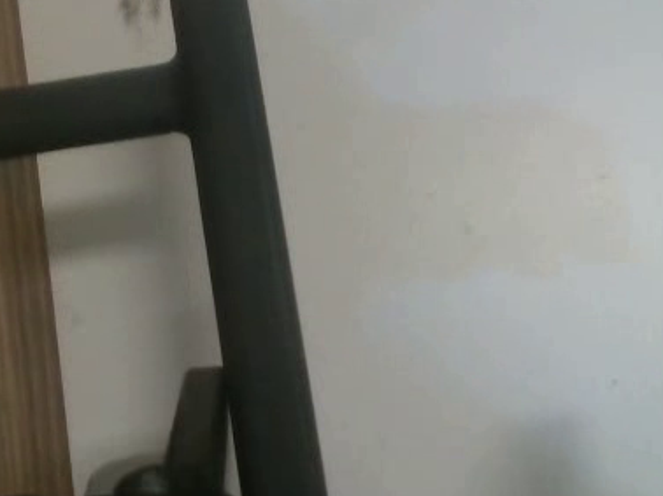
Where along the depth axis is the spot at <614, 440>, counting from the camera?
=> The camera is 25.8 cm from the spot at <614, 440>.
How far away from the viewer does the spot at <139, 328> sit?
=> It's 25.9 cm away.
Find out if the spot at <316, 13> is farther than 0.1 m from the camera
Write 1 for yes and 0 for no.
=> 1
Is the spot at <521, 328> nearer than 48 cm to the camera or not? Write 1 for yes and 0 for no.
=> 1
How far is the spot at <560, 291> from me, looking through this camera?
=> The spot at <560, 291> sits about 26.4 cm away.
